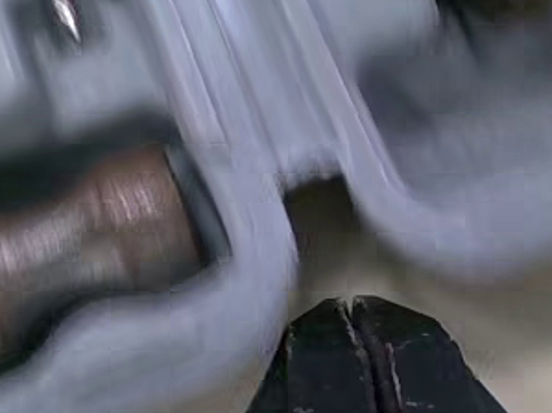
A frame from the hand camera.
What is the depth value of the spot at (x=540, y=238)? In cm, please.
8.3 cm
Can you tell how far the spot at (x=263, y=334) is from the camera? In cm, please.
7.9 cm
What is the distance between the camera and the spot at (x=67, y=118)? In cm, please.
9.6 cm
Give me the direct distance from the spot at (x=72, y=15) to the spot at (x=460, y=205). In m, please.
0.057 m
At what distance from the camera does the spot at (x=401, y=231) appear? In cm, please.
8.0 cm
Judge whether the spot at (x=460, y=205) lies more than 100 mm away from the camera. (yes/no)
No
